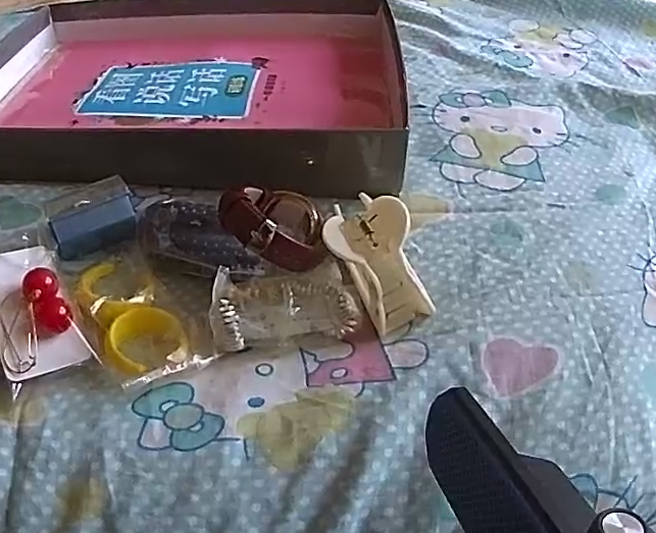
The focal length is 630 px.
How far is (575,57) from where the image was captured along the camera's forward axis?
1.598 feet

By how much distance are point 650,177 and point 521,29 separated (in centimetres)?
22.7

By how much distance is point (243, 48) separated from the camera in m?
0.481

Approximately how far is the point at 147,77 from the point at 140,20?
0.308 feet

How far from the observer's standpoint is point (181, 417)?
24.7 centimetres

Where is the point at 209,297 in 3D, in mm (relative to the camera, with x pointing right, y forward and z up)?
(-55, 291, -14)

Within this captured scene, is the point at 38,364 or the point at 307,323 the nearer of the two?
the point at 38,364

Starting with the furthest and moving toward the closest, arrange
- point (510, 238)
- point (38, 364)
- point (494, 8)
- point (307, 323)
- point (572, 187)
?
1. point (494, 8)
2. point (572, 187)
3. point (510, 238)
4. point (307, 323)
5. point (38, 364)

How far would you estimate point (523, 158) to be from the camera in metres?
0.369

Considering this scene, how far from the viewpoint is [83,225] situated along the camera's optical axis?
291 millimetres

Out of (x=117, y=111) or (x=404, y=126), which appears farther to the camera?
(x=117, y=111)

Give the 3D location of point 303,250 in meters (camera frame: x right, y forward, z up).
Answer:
(-0.011, 0.275, 0.007)

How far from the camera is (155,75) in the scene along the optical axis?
44.1cm

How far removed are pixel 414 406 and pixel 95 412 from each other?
5.18 inches

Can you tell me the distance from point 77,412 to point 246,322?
0.083m

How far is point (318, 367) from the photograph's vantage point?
0.270m

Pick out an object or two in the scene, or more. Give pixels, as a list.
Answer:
- brown strap (271, 214)

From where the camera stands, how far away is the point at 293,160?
329 millimetres
